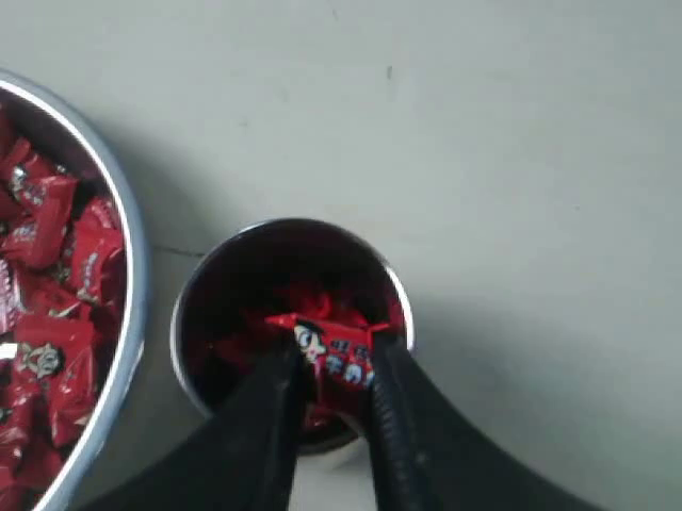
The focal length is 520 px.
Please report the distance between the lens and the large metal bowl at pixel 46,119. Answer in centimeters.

22.4 cm

